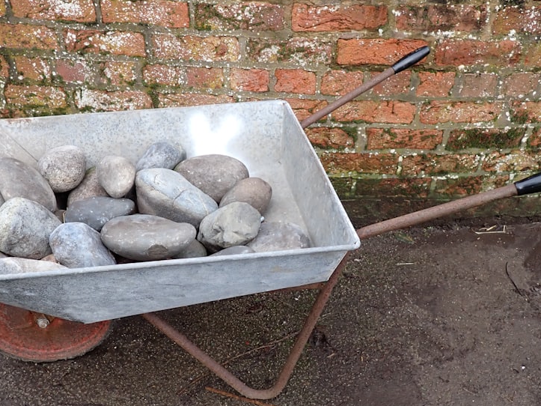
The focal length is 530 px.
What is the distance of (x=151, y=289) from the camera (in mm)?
1086

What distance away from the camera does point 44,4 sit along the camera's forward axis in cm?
175

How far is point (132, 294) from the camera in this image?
1095mm

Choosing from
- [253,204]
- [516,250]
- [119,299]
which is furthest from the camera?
[516,250]

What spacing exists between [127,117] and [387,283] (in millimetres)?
1137

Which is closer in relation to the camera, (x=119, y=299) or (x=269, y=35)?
(x=119, y=299)

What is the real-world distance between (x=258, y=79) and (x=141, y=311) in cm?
102

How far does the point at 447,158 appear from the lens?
210 centimetres

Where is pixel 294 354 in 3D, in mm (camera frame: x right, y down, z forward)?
(62, 398, 1395)

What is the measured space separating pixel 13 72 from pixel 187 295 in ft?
4.18

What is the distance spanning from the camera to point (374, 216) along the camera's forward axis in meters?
2.25

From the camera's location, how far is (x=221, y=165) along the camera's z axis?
1.46m

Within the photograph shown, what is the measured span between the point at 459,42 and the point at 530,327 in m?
1.01

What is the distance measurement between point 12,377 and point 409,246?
1.52 metres

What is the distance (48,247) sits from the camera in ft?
4.03

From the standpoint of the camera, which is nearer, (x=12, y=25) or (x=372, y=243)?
(x=12, y=25)

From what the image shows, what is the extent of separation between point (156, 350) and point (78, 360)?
0.80ft

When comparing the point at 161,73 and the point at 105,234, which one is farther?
the point at 161,73

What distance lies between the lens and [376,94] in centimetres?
193

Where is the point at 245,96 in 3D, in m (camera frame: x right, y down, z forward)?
(-0.09, -0.39, 1.94)

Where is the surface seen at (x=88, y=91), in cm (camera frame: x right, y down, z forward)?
(-67, -41, 193)

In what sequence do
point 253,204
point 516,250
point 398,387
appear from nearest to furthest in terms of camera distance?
point 253,204 → point 398,387 → point 516,250

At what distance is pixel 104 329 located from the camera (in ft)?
4.98
